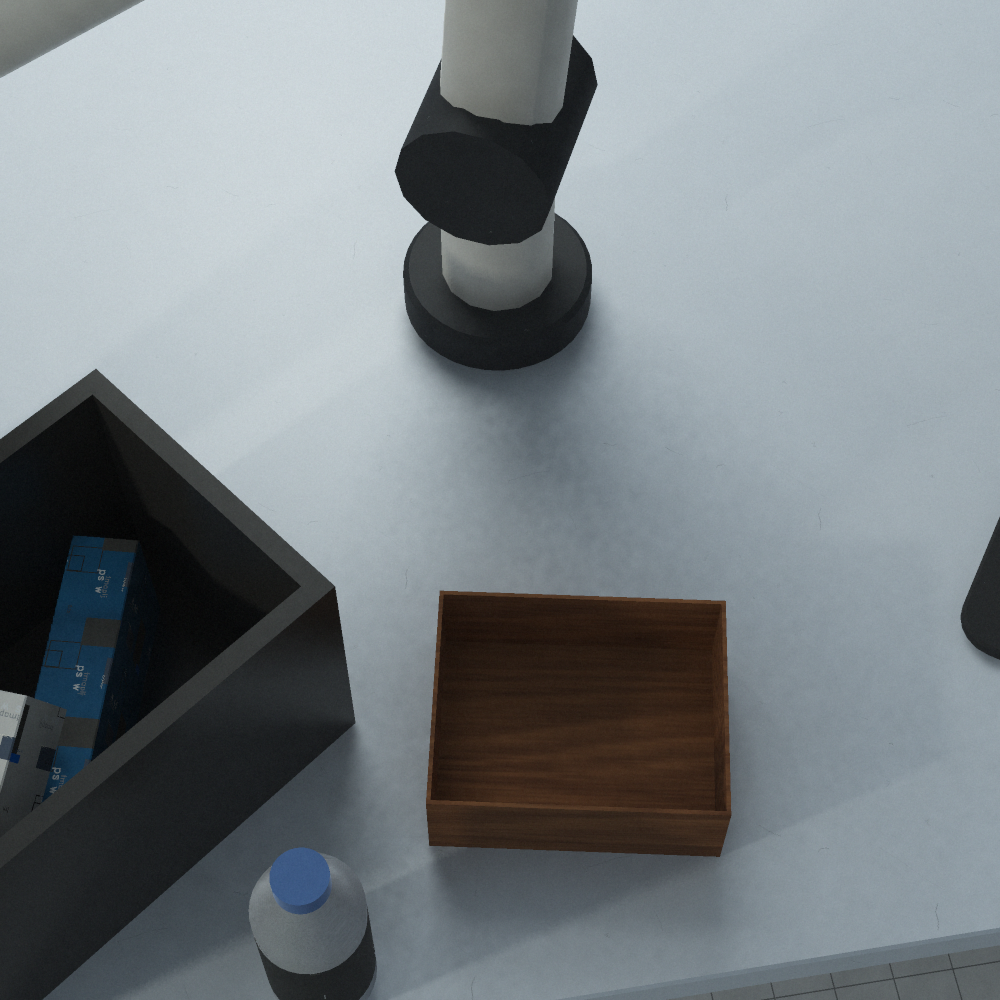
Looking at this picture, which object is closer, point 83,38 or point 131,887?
point 131,887

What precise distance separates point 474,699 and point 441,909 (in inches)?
5.21

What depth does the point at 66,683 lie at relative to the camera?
3.478ft

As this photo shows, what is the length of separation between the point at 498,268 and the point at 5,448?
0.349m

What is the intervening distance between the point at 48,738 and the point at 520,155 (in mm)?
425

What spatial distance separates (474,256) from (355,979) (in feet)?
1.533

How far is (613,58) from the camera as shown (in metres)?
1.434

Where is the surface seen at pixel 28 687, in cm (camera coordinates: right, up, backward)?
(-28.7, -11.4, -115.3)

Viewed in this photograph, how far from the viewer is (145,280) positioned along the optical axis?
52.03 inches

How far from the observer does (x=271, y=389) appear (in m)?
1.273

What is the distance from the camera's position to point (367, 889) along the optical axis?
3.574 ft

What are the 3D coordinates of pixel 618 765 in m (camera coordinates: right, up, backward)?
(0.070, -0.158, -1.127)

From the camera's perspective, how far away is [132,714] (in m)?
1.127

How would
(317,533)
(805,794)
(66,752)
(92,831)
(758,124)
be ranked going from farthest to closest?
(758,124) → (317,533) → (805,794) → (66,752) → (92,831)

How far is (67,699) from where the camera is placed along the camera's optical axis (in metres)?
1.055

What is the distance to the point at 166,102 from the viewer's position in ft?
4.624

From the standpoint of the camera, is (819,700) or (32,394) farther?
(32,394)
